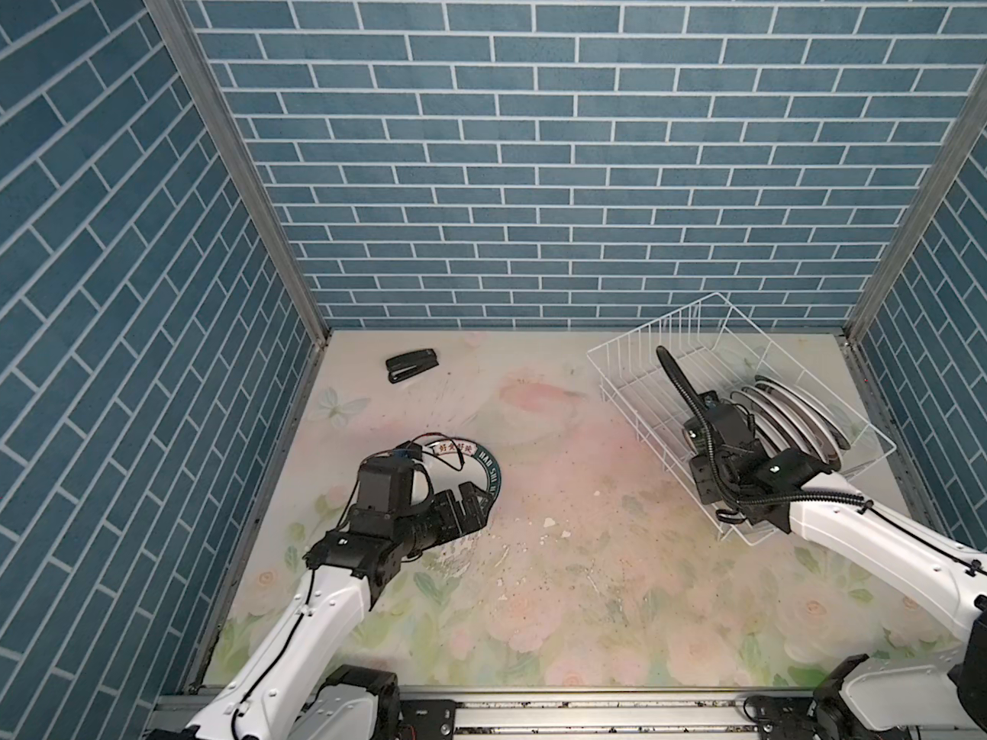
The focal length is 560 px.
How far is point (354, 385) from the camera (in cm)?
113.8
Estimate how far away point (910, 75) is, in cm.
86.5
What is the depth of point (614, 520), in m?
0.955
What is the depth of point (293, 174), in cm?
98.6
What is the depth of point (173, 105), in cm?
82.0
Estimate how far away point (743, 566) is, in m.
0.905
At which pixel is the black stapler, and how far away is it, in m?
(403, 367), 1.135 m
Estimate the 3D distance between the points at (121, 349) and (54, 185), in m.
0.198
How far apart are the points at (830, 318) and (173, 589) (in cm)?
131.5
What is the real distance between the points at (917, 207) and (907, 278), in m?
0.140
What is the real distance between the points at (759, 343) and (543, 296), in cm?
45.4
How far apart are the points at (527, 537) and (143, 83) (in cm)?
84.9
